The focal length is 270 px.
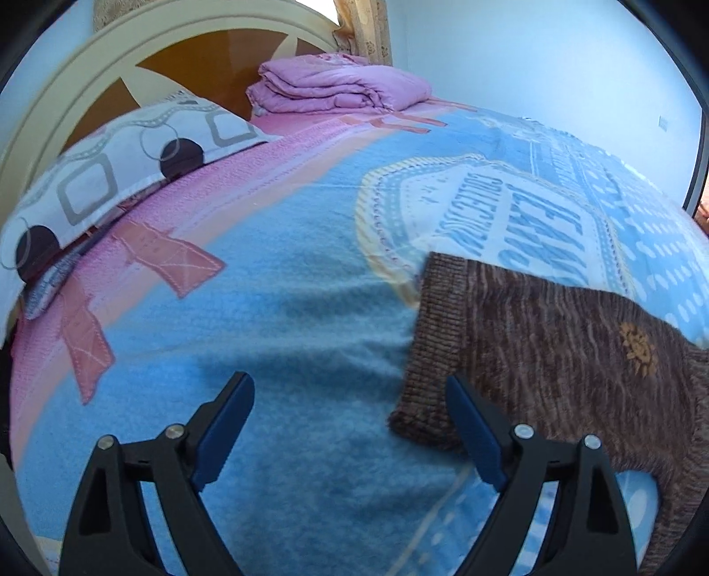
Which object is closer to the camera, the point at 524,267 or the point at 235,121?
the point at 524,267

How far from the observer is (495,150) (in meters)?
0.372

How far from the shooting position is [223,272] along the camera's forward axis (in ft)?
0.636

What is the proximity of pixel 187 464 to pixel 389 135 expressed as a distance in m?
0.500

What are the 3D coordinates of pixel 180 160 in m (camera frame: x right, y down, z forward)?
(-0.269, -0.231, 0.335)

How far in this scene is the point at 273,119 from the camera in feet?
2.026

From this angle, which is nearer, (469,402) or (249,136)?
(469,402)

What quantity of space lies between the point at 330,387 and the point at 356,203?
18.8 centimetres

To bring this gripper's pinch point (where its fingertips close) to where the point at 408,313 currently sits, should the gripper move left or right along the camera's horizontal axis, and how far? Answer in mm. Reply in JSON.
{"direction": "right", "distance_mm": 39}

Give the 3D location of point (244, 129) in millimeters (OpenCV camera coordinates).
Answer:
(-189, -321, 403)

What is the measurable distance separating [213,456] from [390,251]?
17.9 cm

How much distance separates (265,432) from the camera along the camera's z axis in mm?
119

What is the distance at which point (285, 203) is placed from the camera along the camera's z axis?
26.1 centimetres

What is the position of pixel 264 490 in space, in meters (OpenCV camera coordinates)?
(-0.038, 0.087, 0.099)

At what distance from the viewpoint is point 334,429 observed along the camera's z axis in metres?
0.120

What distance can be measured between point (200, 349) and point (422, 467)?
140 millimetres

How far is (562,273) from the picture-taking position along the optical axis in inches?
7.11

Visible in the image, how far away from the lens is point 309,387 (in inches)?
5.28

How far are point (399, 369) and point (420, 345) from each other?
1.8 centimetres

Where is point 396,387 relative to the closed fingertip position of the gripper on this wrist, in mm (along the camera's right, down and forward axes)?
(26, 9, 2)

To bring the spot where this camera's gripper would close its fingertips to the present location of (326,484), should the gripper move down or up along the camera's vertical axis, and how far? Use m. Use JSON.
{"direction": "down", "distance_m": 0.047}

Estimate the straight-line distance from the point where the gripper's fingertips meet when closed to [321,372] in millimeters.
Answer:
16

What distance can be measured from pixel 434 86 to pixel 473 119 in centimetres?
150.1

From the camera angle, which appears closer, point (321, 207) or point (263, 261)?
point (263, 261)

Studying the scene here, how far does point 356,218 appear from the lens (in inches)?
9.29

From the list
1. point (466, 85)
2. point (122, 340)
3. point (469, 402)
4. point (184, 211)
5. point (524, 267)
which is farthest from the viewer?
point (466, 85)

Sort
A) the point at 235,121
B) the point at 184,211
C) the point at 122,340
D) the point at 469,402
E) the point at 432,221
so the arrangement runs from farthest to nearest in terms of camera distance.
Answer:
the point at 235,121
the point at 184,211
the point at 432,221
the point at 122,340
the point at 469,402
